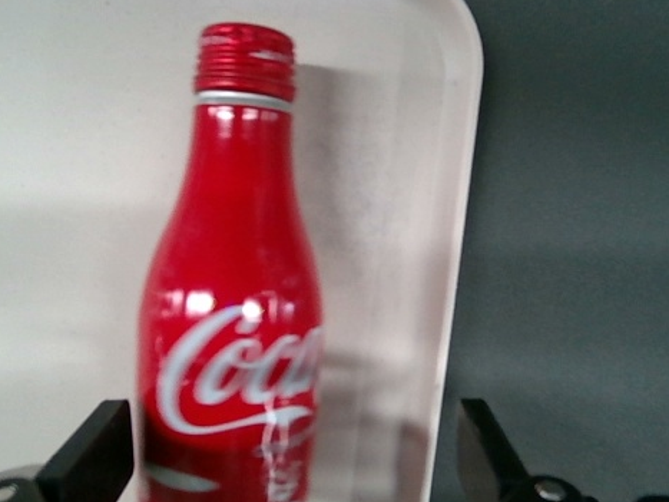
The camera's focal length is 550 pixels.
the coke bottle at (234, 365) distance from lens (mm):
136
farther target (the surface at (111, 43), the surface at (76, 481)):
surface at (111, 43)
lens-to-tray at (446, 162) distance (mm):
184
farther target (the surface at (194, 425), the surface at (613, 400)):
surface at (613, 400)
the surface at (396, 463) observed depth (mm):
196
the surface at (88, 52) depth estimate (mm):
181
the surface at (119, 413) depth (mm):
134
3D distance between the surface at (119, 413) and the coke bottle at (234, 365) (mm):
30
